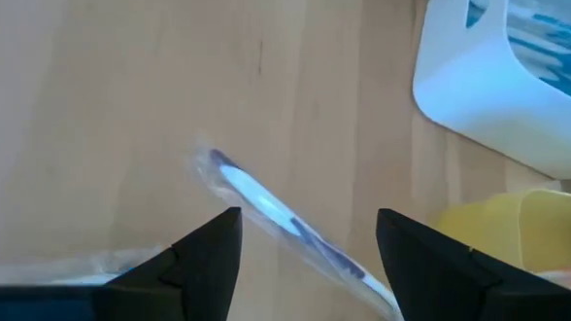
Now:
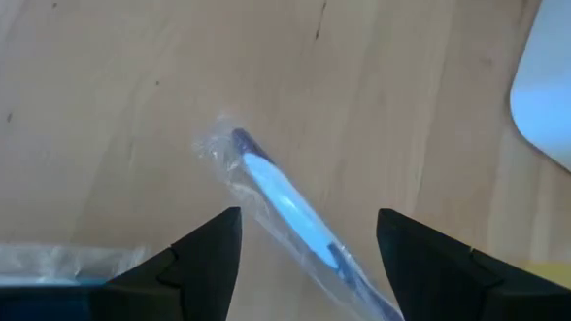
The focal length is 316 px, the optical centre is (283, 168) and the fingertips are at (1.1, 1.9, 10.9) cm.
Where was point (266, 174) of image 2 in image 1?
[239, 178]
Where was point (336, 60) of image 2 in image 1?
[276, 84]
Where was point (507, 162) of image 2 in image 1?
[419, 139]
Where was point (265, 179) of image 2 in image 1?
[239, 182]
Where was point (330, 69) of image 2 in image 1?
[273, 92]
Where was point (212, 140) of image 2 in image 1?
[195, 159]
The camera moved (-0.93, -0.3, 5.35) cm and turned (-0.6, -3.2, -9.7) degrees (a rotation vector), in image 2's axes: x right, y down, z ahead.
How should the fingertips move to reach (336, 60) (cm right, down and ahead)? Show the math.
Match in image 1: (276, 84)
Lens distortion: small
Without the rotation = (276, 84) rotated by (0.6, 3.2, 9.7) degrees = (308, 82)
Shift in x = 308 - 336 = -28 px
Pixels from centre = 308 - 283 = 25 px
Depth = (focal length * move right - pixels from centre * move ahead) / shift = (316 * (-0.93) - 25 * 5.35) / (-28) = (-293.88 - 133.75) / (-28) = -427.63 / (-28) = 15.3 cm
Right of the camera = (x - centre x) * depth / focal length = (336 - 283) * 15.3 / 316 = 2.6 cm
Down from the camera = (y - centre y) * depth / focal length = (60 - 168) * 15.3 / 316 = -5.2 cm
Offset = (right, down, depth) - fingertips = (2.6, -5.2, 15.3) - (1.1, 1.9, 10.9) = (1.5, -7.1, 4.4) cm
Between the fingers? no
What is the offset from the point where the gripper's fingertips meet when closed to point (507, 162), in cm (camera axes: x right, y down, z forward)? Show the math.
Match in image 1: (419, 139)
Lens distortion: small
Without the rotation = (419, 139) rotated by (0.6, 3.2, 9.7) degrees = (444, 160)
Shift in x = 444 - 507 = -63 px
Pixels from centre = 444 - 283 = 161 px
Depth = (focal length * move right - pixels from centre * move ahead) / shift = (316 * (-0.93) - 161 * 5.35) / (-63) = (-293.88 - 861.35) / (-63) = -1155.23 / (-63) = 18.3 cm
Right of the camera ≈ 13.1 cm
Down from the camera ≈ -0.3 cm
Offset = (right, down, depth) - fingertips = (13.1, -0.3, 18.3) - (1.1, 1.9, 10.9) = (12.0, -2.2, 7.4) cm
Between the fingers? no
